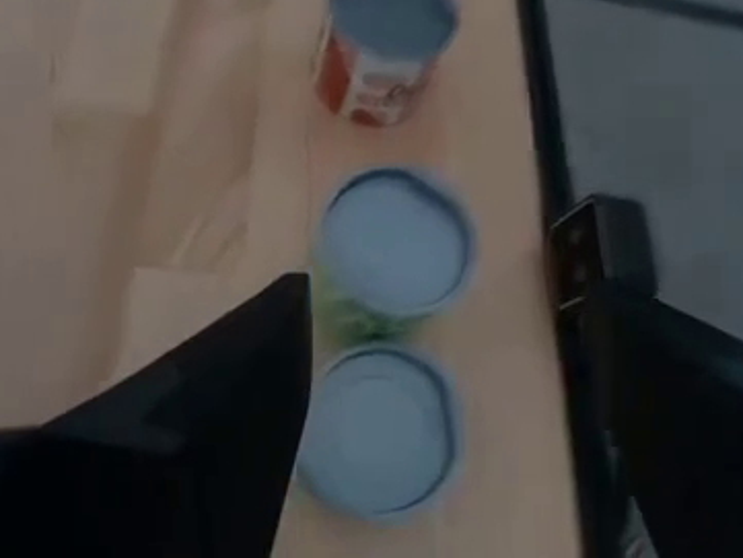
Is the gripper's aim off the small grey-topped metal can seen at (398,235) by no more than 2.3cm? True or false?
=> False.
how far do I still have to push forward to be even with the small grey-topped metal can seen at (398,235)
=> Approx. 14.9cm.
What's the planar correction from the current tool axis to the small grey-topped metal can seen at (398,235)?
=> Left: 1.1cm, down: 5.0cm.
